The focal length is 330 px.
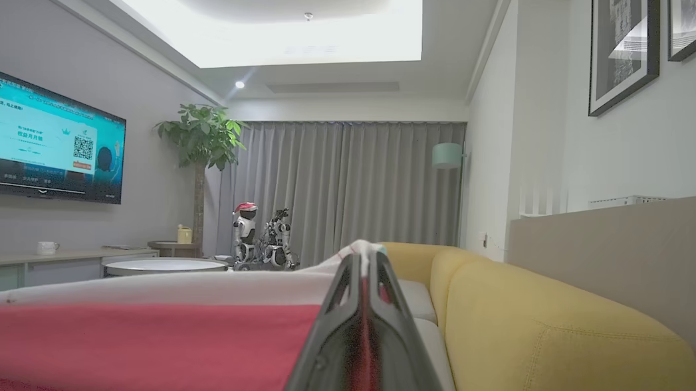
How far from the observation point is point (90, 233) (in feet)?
8.420

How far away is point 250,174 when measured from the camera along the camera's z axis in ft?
14.146

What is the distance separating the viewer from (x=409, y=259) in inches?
114.09

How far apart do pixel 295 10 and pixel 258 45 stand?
679 mm

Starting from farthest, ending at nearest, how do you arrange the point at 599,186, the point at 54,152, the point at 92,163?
the point at 92,163 → the point at 54,152 → the point at 599,186

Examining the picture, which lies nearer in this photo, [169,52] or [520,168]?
[520,168]

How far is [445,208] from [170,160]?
302.1 centimetres

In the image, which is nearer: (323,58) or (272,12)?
(272,12)

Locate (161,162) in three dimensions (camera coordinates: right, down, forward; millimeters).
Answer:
(-1856, -324, 3385)

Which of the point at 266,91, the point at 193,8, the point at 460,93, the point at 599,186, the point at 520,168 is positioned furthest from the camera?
the point at 266,91

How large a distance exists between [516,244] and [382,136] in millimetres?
2662

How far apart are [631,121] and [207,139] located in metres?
3.429

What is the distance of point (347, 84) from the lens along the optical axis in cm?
385.8

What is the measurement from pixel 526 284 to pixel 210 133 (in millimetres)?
3426

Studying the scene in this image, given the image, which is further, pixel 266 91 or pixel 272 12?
pixel 266 91

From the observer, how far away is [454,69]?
3293 mm

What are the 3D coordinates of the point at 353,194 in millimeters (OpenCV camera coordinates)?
(67, -2, 4016)

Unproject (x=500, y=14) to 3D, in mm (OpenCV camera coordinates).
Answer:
(1023, -1208, 2275)

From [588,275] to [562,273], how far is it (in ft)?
0.591

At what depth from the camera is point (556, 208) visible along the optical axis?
1.703m

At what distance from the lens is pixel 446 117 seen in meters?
3.863

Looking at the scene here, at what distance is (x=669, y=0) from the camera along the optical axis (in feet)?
3.236

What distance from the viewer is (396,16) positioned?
2.680m
